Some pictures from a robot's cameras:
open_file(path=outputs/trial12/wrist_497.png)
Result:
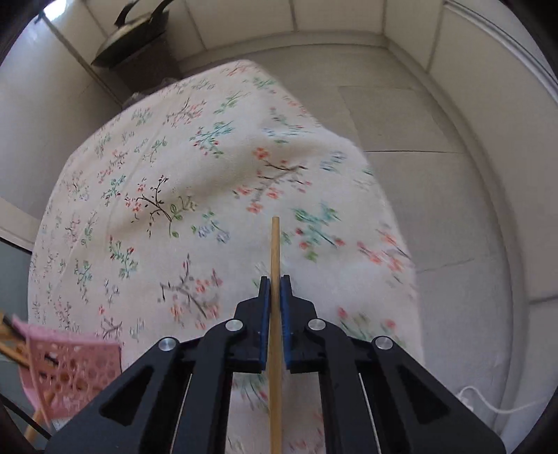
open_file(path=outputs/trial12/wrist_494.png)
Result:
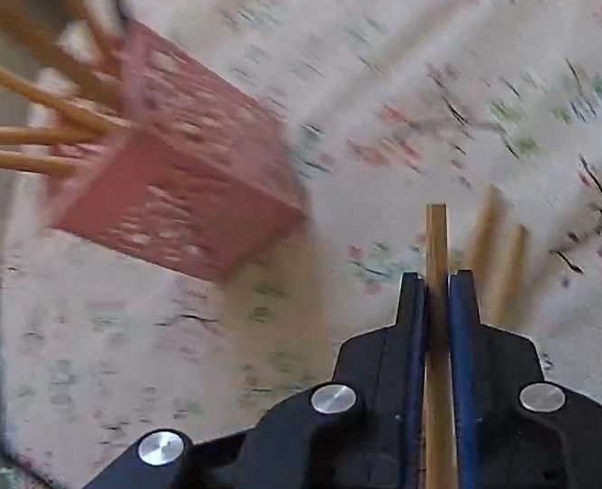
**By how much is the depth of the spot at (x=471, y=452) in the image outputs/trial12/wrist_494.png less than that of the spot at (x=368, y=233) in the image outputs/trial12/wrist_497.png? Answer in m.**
0.069 metres

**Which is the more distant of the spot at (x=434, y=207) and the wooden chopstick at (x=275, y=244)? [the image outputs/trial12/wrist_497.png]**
the spot at (x=434, y=207)

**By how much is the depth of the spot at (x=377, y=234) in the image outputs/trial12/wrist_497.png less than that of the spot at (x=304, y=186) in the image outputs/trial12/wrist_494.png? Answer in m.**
0.126 metres

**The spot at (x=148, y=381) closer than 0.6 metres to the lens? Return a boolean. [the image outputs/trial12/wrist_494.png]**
true

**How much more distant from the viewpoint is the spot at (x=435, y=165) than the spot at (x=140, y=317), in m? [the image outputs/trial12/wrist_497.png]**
0.279 metres

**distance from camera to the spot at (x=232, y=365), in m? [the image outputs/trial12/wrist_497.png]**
0.061 metres

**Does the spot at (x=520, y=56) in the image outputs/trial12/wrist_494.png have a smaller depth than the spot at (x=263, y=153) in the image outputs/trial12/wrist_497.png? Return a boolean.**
false

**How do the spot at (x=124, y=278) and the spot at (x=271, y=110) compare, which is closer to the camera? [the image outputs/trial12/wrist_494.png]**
the spot at (x=271, y=110)

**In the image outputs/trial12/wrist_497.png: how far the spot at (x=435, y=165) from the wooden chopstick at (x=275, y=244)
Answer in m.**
0.534 metres

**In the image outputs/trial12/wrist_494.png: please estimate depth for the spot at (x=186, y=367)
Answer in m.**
0.293 metres

